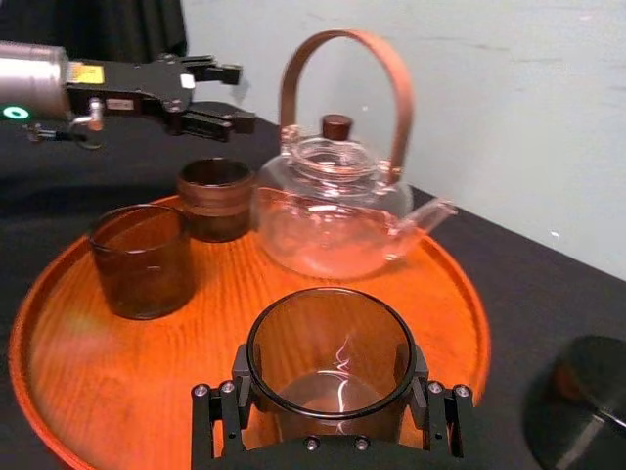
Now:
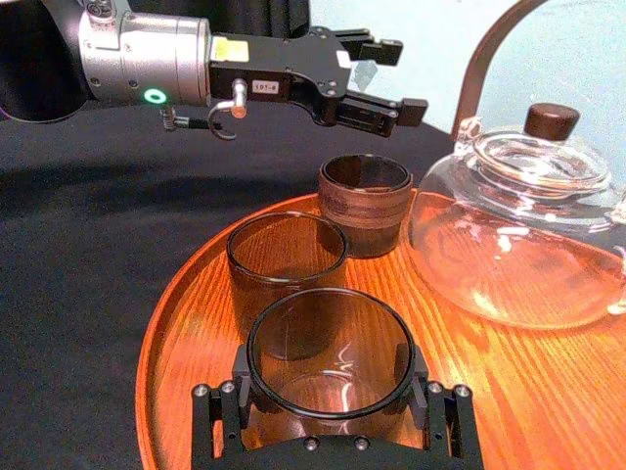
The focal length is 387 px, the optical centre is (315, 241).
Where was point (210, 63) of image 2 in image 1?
[67, 84]
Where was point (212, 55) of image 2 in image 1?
[69, 78]
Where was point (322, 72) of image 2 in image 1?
[167, 92]
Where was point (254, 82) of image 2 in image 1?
[109, 100]
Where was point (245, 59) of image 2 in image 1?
[100, 81]
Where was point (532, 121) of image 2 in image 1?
[325, 128]
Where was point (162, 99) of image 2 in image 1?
[23, 115]
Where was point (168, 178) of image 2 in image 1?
[39, 189]
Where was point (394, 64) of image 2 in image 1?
[235, 83]
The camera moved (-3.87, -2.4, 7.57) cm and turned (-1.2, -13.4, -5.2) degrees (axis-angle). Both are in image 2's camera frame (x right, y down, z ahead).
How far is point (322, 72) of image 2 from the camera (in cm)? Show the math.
Match in image 1: (167, 92)
Lens distortion: small
Corrected for the turn = (167, 92) rotated by (1.2, 13.4, 5.2) degrees = (276, 83)
Shift in x = 276 − 322 = -46 px
Pixels from centre = 276 − 315 = -39 px
Depth = (focal length × move right − pixels from centre × move ahead) / shift = (387 × (-3.87) − (-39) × 7.57) / (-46) = (-1497.69 − (-295.23)) / (-46) = -1202.46 / (-46) = 26.1 cm
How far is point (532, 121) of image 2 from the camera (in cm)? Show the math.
Match in image 1: (325, 128)
Lens distortion: small
Corrected for the turn = (325, 128) rotated by (1.2, 13.4, 5.2) degrees = (429, 120)
Shift in x = 429 − 532 = -103 px
Pixels from centre = 429 − 315 = 114 px
Depth = (focal length × move right − pixels from centre × move ahead) / shift = (387 × (-3.87) − 114 × 7.57) / (-103) = (-1497.69 − 862.98) / (-103) = -2360.67 / (-103) = 22.9 cm
